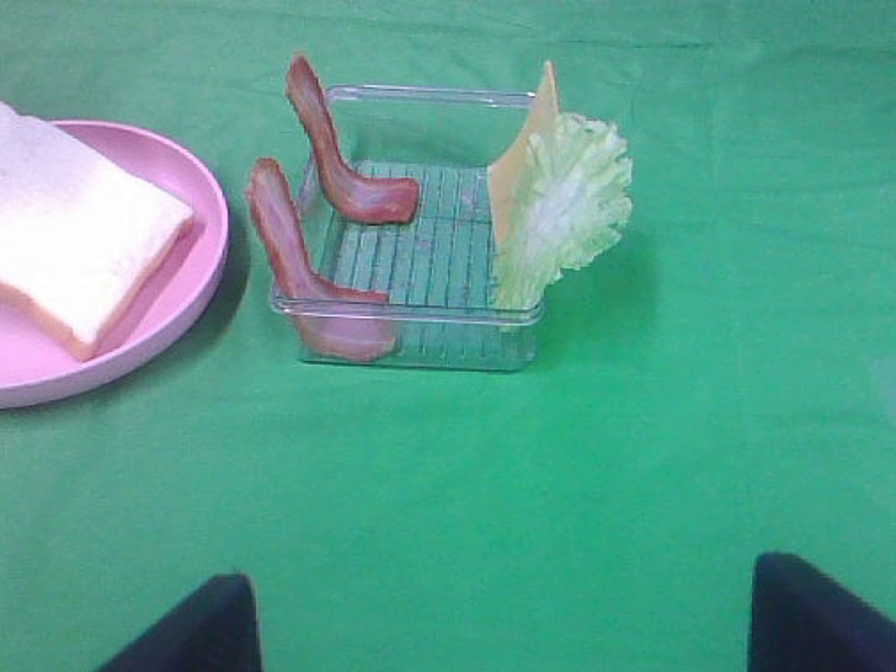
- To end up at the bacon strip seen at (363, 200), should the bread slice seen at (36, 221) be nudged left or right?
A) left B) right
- B)
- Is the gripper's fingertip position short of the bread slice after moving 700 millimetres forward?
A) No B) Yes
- A)
